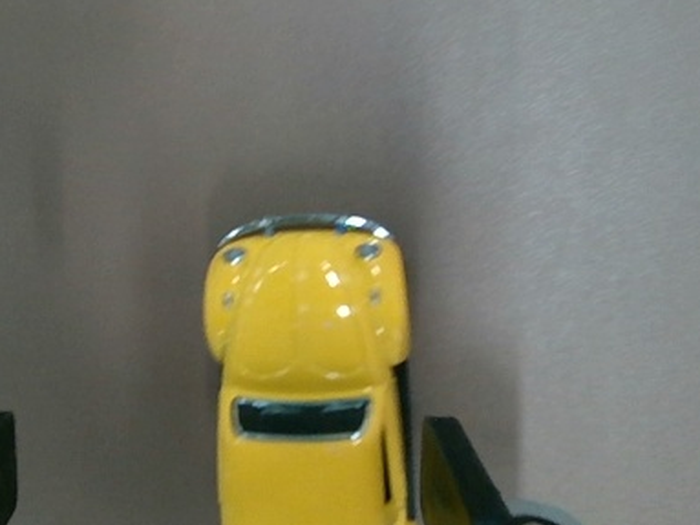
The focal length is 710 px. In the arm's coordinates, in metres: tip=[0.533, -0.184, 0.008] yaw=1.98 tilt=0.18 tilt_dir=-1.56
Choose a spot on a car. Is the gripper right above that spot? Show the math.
Car: pixel (307, 416)
Going straight down, the gripper lands at: (220, 433)
Offset right in the image ≈ 0.022 m
Offset up in the image ≈ 0.011 m
Image right, in the arm's axes = (cos(yaw), sin(yaw)) = (cos(1.98), sin(1.98)) = (-0.398, 0.917)
Image up, in the arm's axes = (-sin(yaw), cos(yaw)) = (-0.917, -0.398)
Move = offset right × image right + offset up × image up = 0.022 × (-0.398, 0.917) + 0.011 × (-0.917, -0.398) = (-0.019, 0.016) m
Target = tip + move = (0.533, -0.184) + (-0.019, 0.016) = (0.514, -0.168) m
Length of the move = √((-0.019)² + 0.016²) = 0.025 m
Lined up (within 0.02 m)? 0.025 ≥ 0.02, so no
